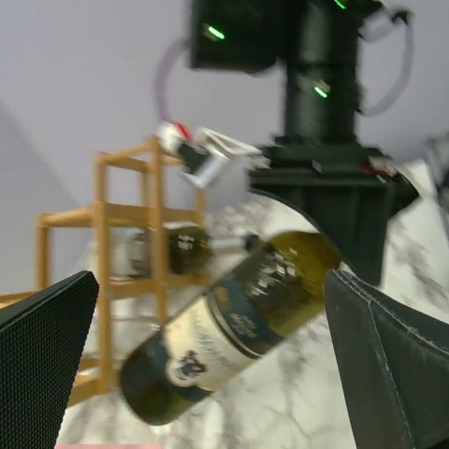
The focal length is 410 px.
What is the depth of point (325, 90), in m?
0.279
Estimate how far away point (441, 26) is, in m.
0.587
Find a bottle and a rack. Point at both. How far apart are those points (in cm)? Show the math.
Bottle: pixel (264, 299), depth ≈ 30.9 cm
Rack: pixel (104, 215), depth ≈ 49.4 cm
Offset across the image ≈ 19.2 cm
Depth offset = 49.4 − 30.9 = 18.5 cm
Distance = √(offset across the image² + depth offset²) = √(19.2² + 18.5²) = 26.7 cm
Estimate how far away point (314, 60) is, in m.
0.276
